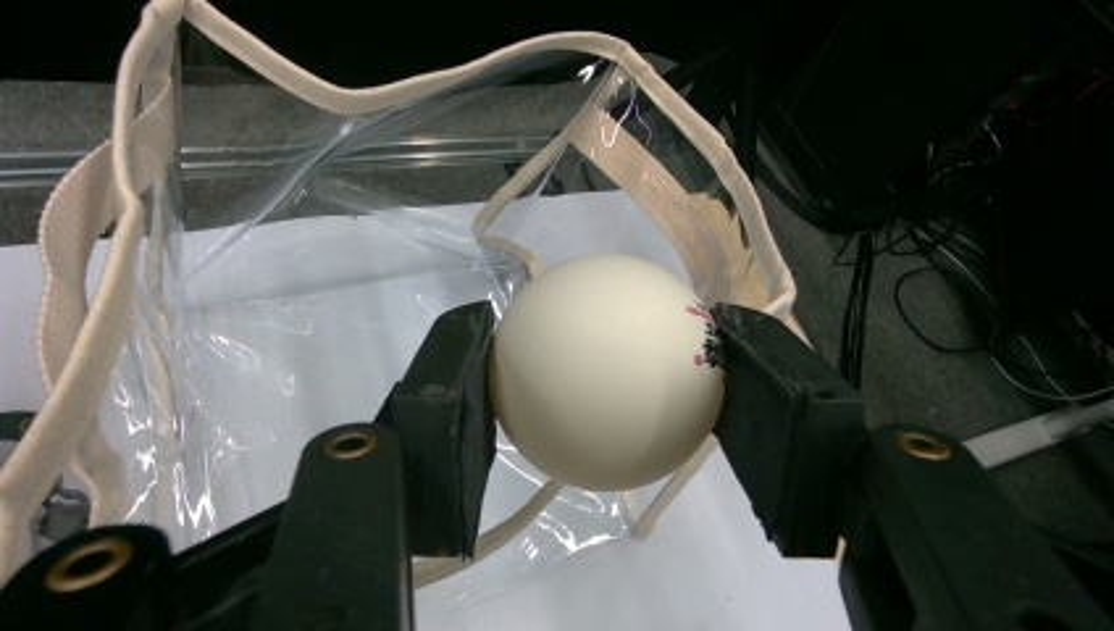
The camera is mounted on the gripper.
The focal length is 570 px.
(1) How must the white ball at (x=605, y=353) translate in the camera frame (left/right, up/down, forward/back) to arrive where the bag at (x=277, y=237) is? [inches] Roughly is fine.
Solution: left by 8 inches, up by 2 inches, forward by 12 inches
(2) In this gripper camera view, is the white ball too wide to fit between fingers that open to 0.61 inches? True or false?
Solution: true
